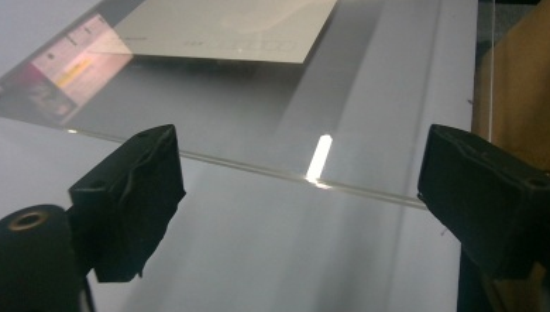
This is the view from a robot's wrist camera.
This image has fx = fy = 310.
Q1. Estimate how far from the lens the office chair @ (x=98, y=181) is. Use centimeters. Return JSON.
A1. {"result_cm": null}

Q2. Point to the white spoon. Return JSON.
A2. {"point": null}

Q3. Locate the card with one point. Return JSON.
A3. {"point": [230, 21]}

